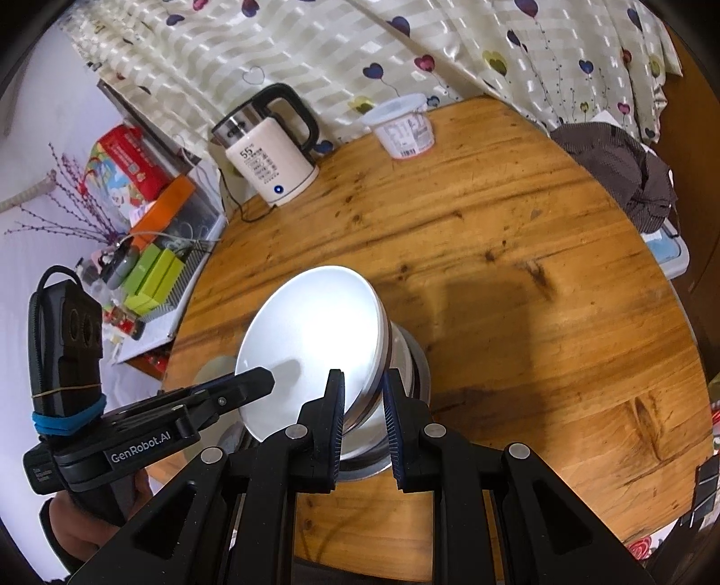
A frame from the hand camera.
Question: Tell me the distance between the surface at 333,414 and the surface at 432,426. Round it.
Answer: 3 centimeters.

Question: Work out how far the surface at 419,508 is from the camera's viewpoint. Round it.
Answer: 16 centimeters.

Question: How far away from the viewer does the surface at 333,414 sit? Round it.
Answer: 9 centimeters.

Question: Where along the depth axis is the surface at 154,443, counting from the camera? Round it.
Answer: 8 centimeters.

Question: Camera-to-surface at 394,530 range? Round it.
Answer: 15 centimeters.

